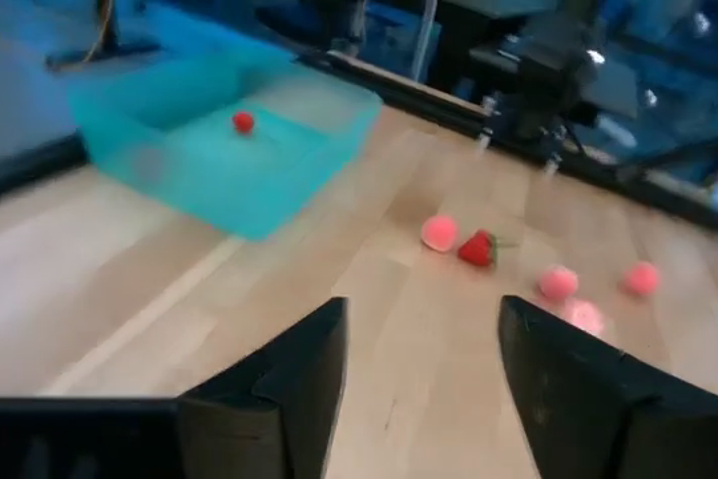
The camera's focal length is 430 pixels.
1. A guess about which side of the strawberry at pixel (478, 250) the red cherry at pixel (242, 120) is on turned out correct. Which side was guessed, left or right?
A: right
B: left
B
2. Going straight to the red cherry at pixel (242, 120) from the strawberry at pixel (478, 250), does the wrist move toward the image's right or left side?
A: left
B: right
A
